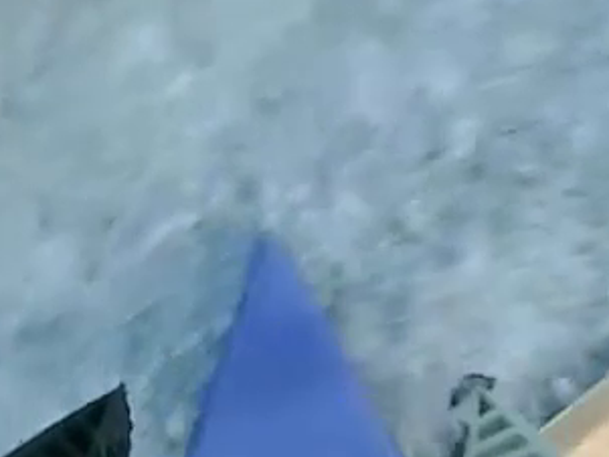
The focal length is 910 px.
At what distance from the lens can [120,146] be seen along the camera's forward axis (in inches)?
5.51

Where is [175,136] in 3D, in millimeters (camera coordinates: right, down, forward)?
(-20, -14, 140)

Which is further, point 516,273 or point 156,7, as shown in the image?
point 516,273

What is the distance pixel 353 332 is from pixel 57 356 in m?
0.050

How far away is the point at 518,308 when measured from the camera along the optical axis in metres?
0.157

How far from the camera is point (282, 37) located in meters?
0.137

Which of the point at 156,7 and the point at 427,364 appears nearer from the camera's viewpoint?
the point at 156,7

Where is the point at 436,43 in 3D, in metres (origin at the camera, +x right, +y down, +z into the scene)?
(0.019, -0.027, 0.140)

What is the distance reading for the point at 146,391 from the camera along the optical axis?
15.5cm

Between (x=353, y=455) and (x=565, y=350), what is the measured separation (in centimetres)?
4.0

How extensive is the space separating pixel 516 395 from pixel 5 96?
3.92 inches

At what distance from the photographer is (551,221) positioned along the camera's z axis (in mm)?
152

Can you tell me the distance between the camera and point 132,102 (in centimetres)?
13.8

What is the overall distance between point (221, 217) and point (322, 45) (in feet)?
0.100

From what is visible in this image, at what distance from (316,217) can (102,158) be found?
0.035m

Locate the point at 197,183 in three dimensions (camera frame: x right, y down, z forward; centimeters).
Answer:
(-1.7, -0.7, 14.3)

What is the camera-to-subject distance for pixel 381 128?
0.470 ft

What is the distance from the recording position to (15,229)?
5.61 inches

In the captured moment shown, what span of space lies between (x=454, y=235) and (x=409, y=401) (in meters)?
0.031

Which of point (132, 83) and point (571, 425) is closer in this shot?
point (132, 83)

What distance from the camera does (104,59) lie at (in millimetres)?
135
